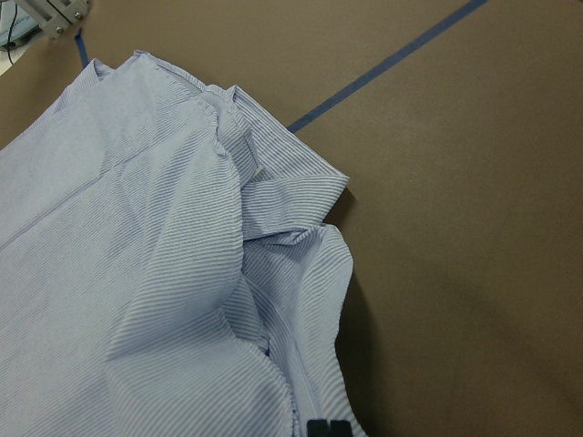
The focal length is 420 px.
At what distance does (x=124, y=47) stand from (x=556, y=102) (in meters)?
0.46

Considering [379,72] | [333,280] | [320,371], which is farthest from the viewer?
[379,72]

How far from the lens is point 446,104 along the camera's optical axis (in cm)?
30.4

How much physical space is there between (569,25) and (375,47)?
138 mm

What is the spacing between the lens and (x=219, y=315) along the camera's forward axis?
253 mm

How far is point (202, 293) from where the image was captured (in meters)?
0.25

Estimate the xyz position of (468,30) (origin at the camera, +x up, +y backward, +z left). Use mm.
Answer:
(144, -323, -135)

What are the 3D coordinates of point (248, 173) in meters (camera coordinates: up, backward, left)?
(0.033, -0.322, 0.034)

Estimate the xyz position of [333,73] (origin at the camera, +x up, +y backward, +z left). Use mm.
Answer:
(122, -358, -35)

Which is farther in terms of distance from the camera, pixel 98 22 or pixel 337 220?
pixel 98 22

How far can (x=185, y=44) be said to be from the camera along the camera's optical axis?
1.506ft

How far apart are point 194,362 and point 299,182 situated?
140 mm

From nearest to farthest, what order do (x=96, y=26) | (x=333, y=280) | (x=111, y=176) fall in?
(x=333, y=280) < (x=111, y=176) < (x=96, y=26)

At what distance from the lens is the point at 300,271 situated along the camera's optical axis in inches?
10.97

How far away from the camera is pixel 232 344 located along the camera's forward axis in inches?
9.30

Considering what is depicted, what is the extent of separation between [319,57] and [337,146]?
9.8cm

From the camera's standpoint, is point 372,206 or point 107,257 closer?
point 372,206

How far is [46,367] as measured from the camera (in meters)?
0.34

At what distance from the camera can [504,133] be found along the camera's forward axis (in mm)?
279

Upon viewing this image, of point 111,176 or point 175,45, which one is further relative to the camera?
point 175,45

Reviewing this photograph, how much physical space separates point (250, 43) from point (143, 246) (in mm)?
224

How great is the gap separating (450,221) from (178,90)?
283 millimetres

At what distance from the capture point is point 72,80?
52.0 cm
